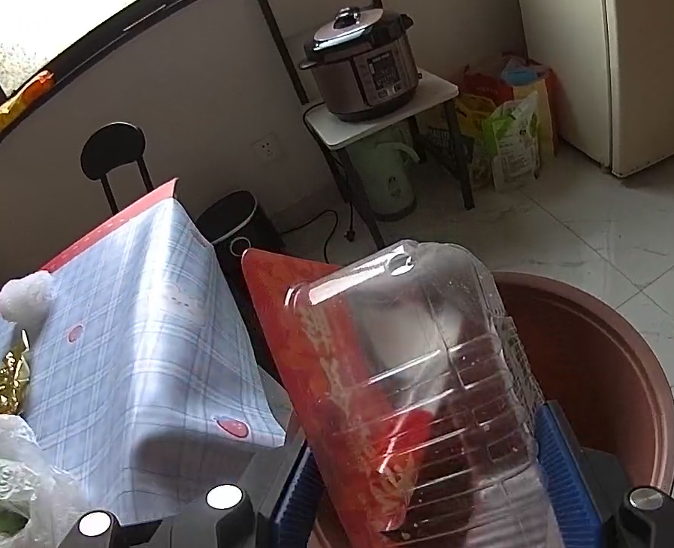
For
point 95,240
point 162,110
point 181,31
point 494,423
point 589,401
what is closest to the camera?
point 494,423

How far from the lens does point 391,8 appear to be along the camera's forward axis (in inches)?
52.31

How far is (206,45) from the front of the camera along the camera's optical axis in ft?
4.094

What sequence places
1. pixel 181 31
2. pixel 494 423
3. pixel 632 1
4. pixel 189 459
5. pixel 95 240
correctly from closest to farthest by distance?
pixel 494 423 < pixel 189 459 < pixel 95 240 < pixel 632 1 < pixel 181 31

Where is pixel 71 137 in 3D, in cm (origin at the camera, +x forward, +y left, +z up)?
(125.3, 86.3, 42.4)

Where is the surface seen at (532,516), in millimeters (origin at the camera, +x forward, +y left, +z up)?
(93, -45, -59)

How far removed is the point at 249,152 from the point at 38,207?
0.773 meters

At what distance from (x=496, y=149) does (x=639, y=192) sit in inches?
18.88

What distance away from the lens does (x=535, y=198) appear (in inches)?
53.13

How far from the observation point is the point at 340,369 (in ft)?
0.343

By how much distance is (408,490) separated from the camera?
0.318ft

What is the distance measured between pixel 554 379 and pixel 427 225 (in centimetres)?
114.2

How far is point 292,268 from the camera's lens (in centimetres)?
11.2

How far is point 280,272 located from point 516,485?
0.076 meters

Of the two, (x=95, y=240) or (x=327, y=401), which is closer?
(x=327, y=401)

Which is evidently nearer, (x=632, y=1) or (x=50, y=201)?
(x=632, y=1)

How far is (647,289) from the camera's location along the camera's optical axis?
3.226ft

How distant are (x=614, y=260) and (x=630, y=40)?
2.026ft

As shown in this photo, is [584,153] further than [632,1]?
Yes

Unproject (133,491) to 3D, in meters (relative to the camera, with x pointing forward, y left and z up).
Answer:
(0.247, 0.134, -0.131)

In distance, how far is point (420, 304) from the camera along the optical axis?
11.0 cm

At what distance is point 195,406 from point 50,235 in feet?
4.745

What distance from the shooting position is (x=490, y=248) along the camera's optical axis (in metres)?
1.291
